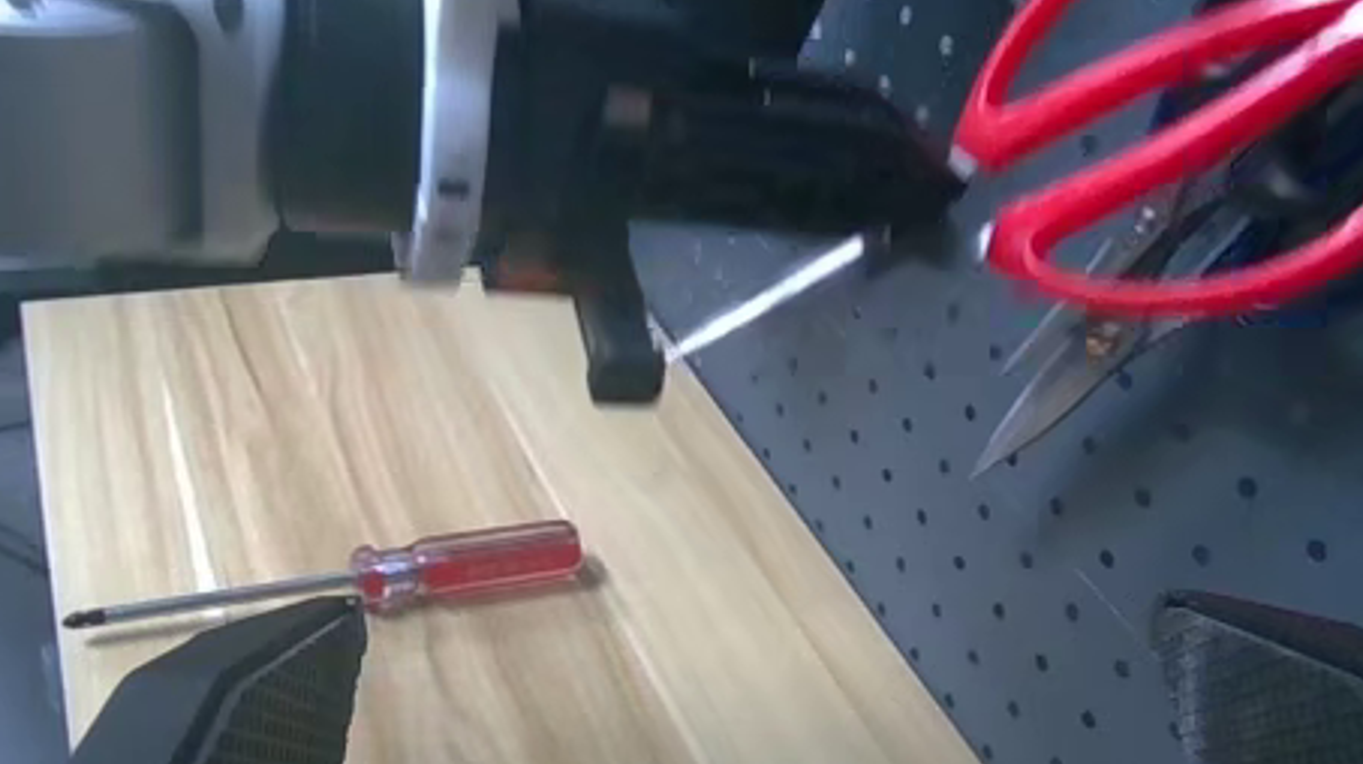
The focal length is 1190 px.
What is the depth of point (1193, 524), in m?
0.350
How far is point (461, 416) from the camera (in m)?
0.544
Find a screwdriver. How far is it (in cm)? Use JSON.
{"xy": [509, 557], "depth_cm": 46.3}
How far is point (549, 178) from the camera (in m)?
0.234
